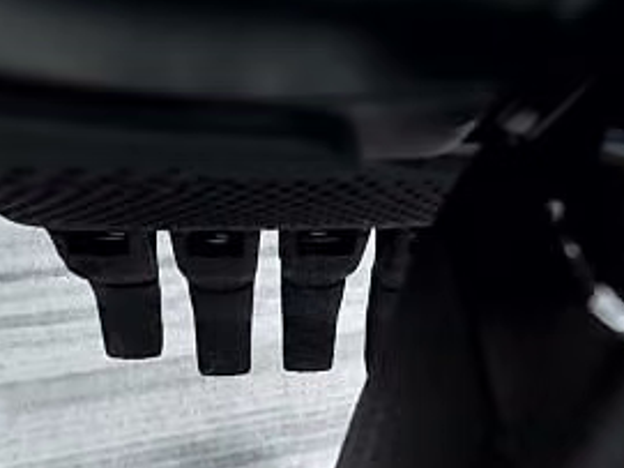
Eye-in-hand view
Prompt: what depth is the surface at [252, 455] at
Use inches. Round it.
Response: About 24 in.

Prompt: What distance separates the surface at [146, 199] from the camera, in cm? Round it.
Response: Close to 9 cm.

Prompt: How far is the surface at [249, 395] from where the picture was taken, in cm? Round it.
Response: That's 62 cm.

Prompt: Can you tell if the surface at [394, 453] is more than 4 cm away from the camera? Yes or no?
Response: yes

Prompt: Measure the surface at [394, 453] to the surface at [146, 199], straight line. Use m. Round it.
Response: It's about 0.04 m.

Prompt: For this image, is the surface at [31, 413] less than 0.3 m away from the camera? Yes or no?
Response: no

